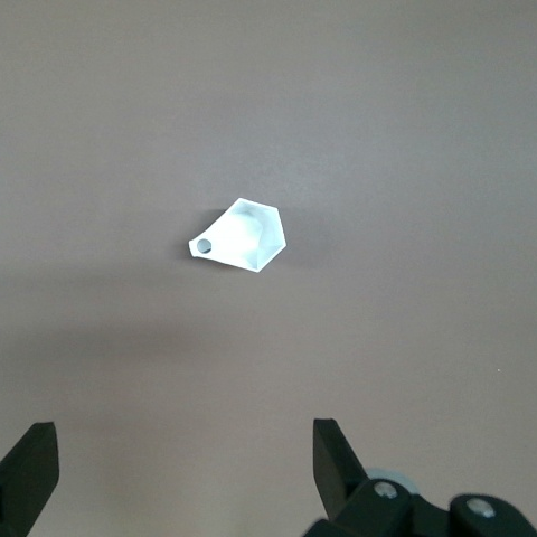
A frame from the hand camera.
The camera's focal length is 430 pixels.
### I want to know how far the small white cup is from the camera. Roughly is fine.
roughly 0.54 m

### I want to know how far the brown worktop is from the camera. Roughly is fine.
roughly 0.58 m

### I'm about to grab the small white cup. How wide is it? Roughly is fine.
roughly 0.10 m

